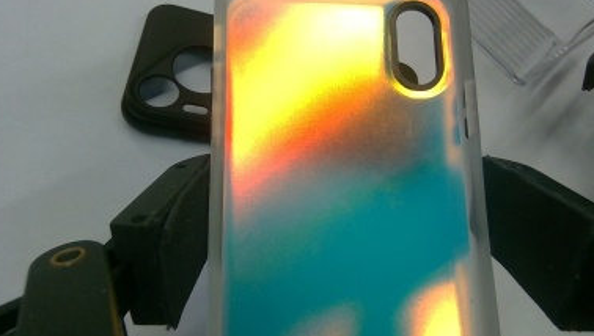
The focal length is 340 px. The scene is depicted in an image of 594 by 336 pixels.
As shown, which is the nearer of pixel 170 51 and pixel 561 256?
pixel 561 256

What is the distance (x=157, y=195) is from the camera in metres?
0.075

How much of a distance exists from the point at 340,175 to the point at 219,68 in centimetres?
4.1

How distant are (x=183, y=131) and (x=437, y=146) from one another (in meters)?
0.122

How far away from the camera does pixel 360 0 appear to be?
0.087m

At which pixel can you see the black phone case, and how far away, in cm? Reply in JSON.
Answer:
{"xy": [167, 85], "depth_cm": 17.4}

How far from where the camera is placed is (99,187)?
0.152m

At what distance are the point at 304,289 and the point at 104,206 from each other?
111 mm

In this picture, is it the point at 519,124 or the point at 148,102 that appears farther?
the point at 519,124

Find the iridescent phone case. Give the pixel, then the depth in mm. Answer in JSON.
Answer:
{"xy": [348, 189], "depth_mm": 81}

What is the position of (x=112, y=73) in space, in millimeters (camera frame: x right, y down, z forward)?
(-93, -48, 175)

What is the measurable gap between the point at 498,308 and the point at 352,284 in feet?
0.488

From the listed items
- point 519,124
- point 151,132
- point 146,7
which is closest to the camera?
point 151,132

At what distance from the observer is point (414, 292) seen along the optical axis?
0.258 feet

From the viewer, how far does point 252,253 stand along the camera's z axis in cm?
8.0

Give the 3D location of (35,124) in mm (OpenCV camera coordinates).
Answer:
(-116, -19, 155)

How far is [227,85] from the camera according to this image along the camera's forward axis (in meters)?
0.087

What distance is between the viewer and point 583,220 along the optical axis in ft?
0.210

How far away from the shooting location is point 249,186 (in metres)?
0.082

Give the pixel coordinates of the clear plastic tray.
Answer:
[514, 36]
